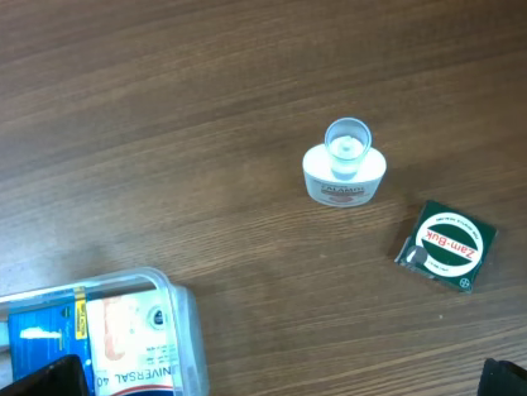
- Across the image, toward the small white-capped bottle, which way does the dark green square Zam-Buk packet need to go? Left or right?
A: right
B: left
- B
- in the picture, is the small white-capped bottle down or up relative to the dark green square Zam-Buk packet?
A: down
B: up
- B
